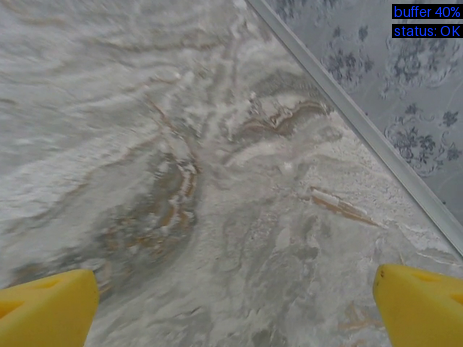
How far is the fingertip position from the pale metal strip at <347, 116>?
8.1 inches

